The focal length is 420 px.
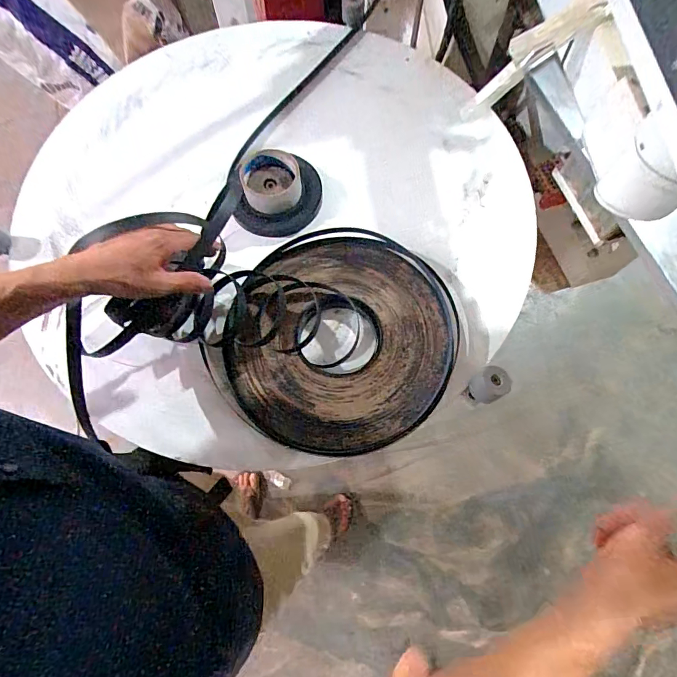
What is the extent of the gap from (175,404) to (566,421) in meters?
1.385

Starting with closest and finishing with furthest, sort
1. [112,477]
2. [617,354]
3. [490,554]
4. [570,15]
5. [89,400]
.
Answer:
[112,477] → [570,15] → [89,400] → [490,554] → [617,354]

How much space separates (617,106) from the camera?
0.428 m

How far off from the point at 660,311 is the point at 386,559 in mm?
1286

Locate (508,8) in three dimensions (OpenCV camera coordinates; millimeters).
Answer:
(301, -584, 738)

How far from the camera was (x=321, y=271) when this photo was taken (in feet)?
1.933

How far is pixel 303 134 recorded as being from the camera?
2.319 feet

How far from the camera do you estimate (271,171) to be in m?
0.594

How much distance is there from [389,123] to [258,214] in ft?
1.061

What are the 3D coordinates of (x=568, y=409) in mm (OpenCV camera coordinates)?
(815, 252, 1479)

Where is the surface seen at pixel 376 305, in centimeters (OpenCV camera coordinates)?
(5.2, -4.5, 56.8)

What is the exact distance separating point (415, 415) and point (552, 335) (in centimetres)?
135.5

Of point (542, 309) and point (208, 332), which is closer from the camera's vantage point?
point (208, 332)

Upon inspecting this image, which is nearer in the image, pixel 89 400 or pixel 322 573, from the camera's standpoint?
pixel 89 400

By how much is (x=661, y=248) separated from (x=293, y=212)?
506mm

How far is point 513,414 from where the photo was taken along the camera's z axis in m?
1.399

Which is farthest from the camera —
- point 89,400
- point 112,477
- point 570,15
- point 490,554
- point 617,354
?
point 617,354

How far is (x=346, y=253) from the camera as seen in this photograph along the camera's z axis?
23.11 inches

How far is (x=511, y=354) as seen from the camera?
1.701 metres

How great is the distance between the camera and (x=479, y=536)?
52.20 inches

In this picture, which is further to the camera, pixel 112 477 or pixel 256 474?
pixel 256 474

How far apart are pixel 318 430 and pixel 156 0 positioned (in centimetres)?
197.7

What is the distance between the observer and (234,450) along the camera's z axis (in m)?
0.520
